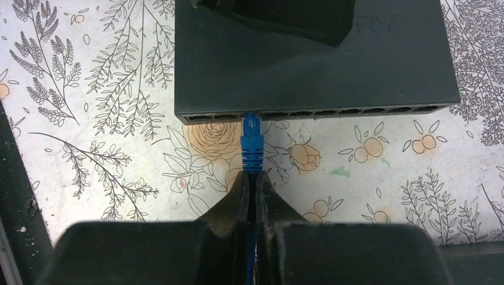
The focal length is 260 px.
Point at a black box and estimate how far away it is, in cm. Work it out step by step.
Location: (282, 76)
Edge pixels: (175, 61), (451, 61)
Span in the image = 451 - 175 = 276 px
Actual span ≈ 15.4 cm
Depth = focal length × actual span / span in the image = 260 × 15.4 / 276 = 14.5 cm
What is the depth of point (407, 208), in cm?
15.5
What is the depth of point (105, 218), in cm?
14.8
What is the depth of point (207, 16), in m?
0.142
